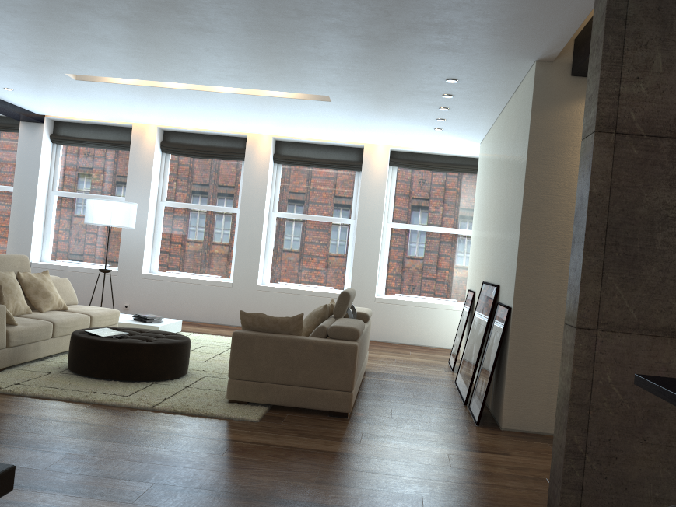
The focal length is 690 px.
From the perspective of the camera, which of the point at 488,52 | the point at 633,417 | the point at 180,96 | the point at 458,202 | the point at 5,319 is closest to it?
the point at 633,417

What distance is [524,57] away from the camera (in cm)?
547

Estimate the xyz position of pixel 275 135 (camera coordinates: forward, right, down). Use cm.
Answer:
(1079, -97, -184)

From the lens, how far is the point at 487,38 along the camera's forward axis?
16.8 ft

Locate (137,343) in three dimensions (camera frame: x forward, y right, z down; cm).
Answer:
(596, -171, 77)

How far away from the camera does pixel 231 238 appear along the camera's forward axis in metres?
11.2

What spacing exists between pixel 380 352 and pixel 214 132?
14.4ft

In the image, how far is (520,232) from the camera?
551 cm

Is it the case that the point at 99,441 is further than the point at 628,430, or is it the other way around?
the point at 99,441

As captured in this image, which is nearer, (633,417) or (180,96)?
(633,417)

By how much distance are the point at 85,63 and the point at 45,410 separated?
3933 mm

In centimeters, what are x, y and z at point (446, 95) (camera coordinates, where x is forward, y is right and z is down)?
(694, 110, -160)

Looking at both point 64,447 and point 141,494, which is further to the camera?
point 64,447

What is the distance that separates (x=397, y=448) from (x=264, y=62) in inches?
147

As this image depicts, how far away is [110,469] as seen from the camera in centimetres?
378

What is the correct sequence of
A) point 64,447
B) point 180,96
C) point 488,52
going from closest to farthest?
point 64,447 < point 488,52 < point 180,96

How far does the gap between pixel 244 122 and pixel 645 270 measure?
23.6 ft

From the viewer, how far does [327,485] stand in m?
3.82

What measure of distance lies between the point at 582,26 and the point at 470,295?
398cm

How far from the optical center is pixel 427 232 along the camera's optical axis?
10880 mm

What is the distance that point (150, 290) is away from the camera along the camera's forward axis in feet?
35.9

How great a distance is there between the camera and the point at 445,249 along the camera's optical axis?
10.9 meters

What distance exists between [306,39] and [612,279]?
10.8ft
